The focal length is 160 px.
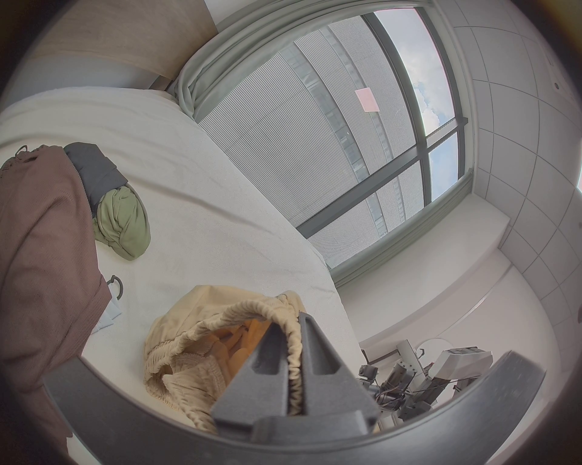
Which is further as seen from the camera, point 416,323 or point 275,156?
point 416,323

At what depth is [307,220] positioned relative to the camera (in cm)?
160.3

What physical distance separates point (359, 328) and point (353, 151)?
1.992 m

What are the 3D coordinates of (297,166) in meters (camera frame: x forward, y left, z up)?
(1.238, -0.056, 0.551)

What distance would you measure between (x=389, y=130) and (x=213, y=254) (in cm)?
170.5

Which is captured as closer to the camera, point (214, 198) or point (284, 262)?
point (214, 198)

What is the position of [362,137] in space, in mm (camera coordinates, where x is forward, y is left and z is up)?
(1174, -629, 831)

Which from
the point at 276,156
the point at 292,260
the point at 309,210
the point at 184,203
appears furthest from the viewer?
the point at 309,210

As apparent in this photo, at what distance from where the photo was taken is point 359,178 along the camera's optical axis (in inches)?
56.41

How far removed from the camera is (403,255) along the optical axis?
1.864m

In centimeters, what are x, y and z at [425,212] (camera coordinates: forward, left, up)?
(159.4, -169.8, 25.4)

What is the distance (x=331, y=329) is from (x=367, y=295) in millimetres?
1428

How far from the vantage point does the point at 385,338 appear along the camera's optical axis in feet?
6.076

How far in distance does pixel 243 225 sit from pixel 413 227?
6.619ft

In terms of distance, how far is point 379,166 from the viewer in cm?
138.4

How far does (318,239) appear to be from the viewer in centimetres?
163.0

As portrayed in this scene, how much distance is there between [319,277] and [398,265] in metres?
1.416

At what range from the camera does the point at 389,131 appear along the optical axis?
45.80 inches

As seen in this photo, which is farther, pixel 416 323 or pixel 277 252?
pixel 416 323

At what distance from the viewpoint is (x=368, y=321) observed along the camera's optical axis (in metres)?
1.676

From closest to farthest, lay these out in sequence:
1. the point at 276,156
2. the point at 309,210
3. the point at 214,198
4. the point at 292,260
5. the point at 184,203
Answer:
the point at 184,203 < the point at 214,198 < the point at 292,260 < the point at 276,156 < the point at 309,210

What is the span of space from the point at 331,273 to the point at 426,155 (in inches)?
69.38

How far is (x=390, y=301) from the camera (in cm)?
165.8
